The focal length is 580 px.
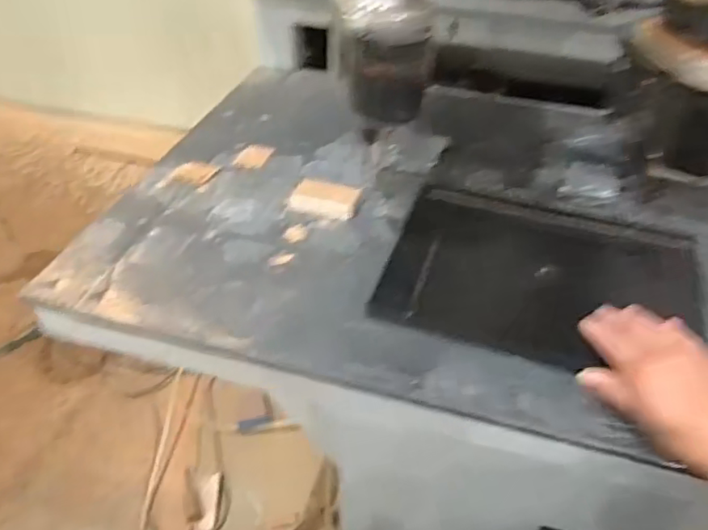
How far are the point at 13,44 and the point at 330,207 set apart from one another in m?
2.313

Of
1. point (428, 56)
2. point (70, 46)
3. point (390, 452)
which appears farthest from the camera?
point (70, 46)

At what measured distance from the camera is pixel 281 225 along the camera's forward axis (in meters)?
0.619

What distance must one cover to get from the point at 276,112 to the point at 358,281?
36.6cm

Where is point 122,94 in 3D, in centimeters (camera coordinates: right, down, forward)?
(-97.9, -71.9, 245.4)

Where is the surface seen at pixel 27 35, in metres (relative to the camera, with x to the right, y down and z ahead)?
(-1.281, -0.898, 2.274)

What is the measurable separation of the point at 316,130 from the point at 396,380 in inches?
16.67

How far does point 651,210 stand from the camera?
2.006 feet

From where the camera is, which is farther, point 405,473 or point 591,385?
point 405,473

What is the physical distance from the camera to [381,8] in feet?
1.618

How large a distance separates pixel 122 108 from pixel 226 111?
6.310 ft

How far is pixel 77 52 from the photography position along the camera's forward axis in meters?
2.335

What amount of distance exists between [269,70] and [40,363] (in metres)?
0.896

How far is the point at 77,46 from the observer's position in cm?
232.2

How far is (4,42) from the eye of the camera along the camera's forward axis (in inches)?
90.64

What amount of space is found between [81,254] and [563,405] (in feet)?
1.555

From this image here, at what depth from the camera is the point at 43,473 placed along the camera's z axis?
1.234 meters

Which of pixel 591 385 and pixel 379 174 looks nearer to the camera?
pixel 591 385

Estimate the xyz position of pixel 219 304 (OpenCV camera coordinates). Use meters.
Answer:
(-0.123, 0.036, 0.530)

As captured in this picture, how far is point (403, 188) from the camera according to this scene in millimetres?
666

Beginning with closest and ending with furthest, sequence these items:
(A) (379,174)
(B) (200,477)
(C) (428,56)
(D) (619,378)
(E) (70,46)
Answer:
(D) (619,378)
(C) (428,56)
(A) (379,174)
(B) (200,477)
(E) (70,46)

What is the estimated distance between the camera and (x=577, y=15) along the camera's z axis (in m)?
0.722

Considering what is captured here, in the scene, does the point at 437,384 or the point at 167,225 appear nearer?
the point at 437,384
